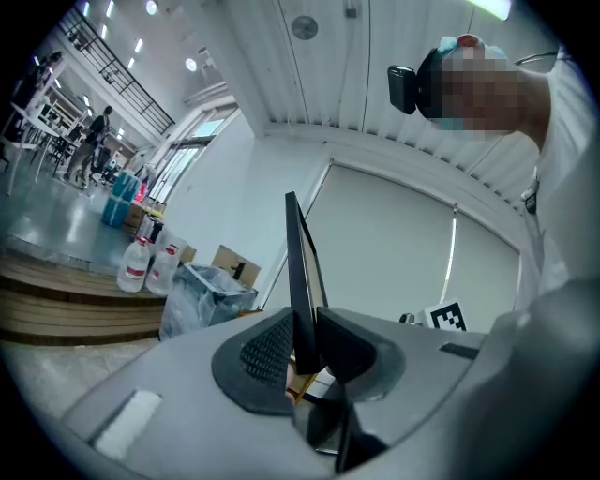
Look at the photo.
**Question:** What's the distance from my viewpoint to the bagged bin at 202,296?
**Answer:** 0.8 metres

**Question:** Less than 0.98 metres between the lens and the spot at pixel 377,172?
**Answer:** no

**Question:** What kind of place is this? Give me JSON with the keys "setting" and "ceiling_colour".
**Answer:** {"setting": "large indoor workspace", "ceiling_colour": "white"}

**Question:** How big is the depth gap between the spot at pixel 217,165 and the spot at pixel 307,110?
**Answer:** 0.5 metres

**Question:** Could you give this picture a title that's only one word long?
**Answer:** Workshop

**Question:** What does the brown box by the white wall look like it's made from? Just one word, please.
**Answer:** Cardboard

